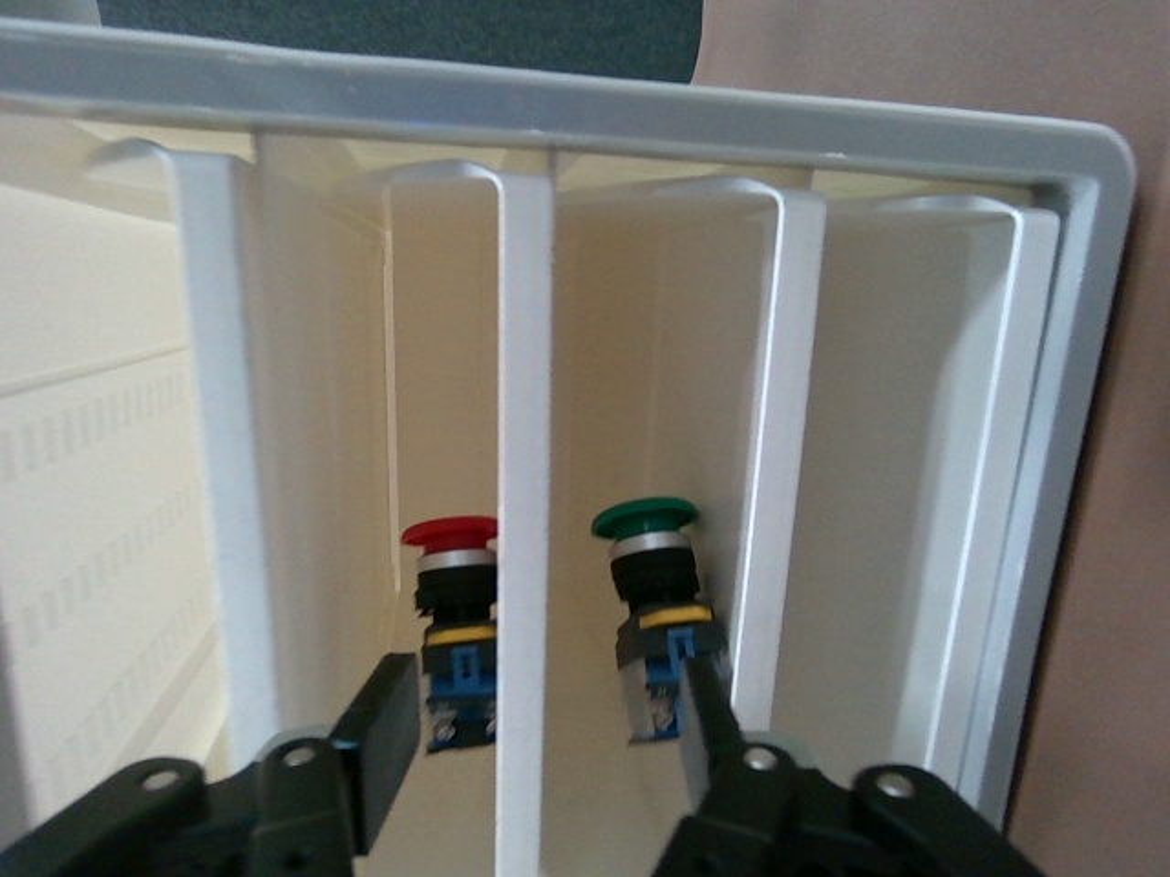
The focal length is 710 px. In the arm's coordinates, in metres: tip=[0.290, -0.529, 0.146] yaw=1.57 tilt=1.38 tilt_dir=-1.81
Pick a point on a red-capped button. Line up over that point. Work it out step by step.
Red-capped button: pixel (445, 534)
Spot straight below the gripper: (1092, 677)
Offset right in the image ≈ -0.085 m
Offset up in the image ≈ 0.044 m
Image right, in the arm's axes = (cos(yaw), sin(yaw)) = (cos(1.57), sin(1.57)) = (0.001, 1.000)
Image up, in the arm's axes = (-sin(yaw), cos(yaw)) = (-1.000, 0.001)
Move = offset right * image right + offset up * image up = -0.085 * (0.001, 1.000) + 0.044 * (-1.000, 0.001) = (-0.044, -0.085) m
Goal = tip + move = (0.290, -0.529) + (-0.044, -0.085) = (0.246, -0.614) m
Length of the move = sqrt((-0.044)^2 + (-0.085)^2) = 0.096 m
Lined up already (within 0.02 m)? 0.096 >= 0.02, so no
